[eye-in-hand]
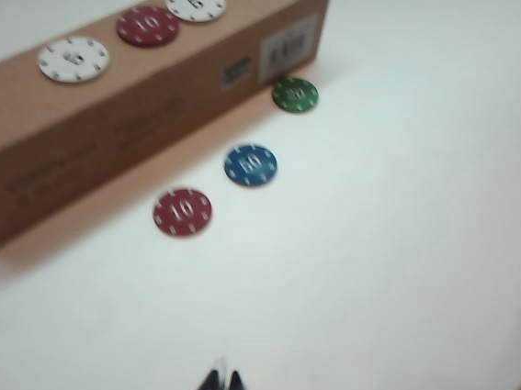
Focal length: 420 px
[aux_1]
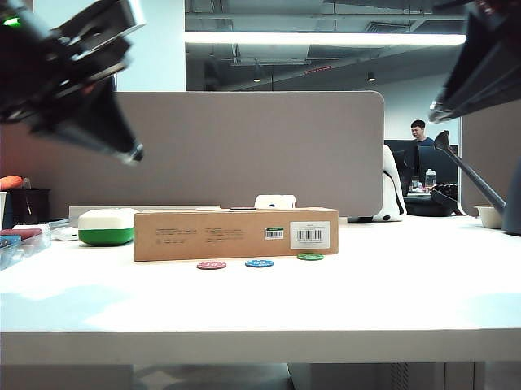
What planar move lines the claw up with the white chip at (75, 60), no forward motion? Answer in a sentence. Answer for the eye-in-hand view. Along its own axes, the gripper should go toward the white chip at (75, 60) by 10.0 centimetres left and 4.4 centimetres up.
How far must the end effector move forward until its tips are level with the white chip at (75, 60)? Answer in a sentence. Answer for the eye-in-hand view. The fingertips would come level with the white chip at (75, 60) after a forward move of 18.9 centimetres.
